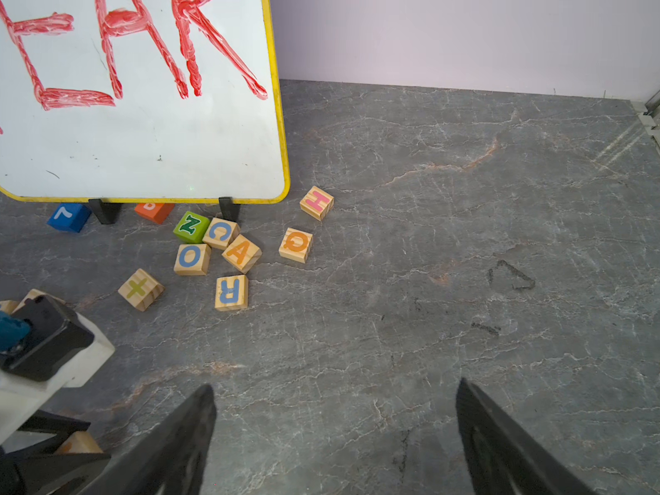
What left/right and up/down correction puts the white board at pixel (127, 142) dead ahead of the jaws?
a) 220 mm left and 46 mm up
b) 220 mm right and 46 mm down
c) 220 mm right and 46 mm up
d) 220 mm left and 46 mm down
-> a
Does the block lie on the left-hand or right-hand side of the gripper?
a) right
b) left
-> b
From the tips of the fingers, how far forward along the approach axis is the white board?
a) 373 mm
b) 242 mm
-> b
